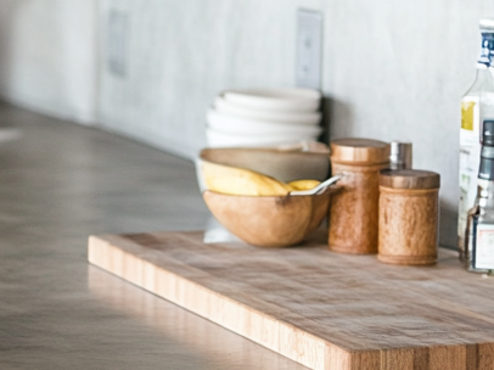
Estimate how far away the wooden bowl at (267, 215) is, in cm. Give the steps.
Edge pixels: (204, 202), (330, 202)
Actual span ≈ 12.6 cm
Span in the image = 330 − 204 = 126 px
Focal length ≈ 1850 px
Depth = focal length × actual span ÷ span in the image = 1850 × 12.6 ÷ 126 = 185.0 cm
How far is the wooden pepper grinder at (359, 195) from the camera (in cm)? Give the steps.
Edge pixels: (360, 137), (358, 254)
Actual span ≈ 11.6 cm
Span in the image = √((360 − 358)² + (254 − 137)²) = 117 px
Depth = focal length × actual span ÷ span in the image = 1850 × 11.6 ÷ 117 = 183.4 cm
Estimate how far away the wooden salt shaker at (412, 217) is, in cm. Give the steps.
Edge pixels: (411, 169), (407, 265)
Actual span ≈ 9.3 cm
Span in the image = √((411 − 407)² + (265 − 169)²) = 96 px
Depth = focal length × actual span ÷ span in the image = 1850 × 9.3 ÷ 96 = 179.2 cm
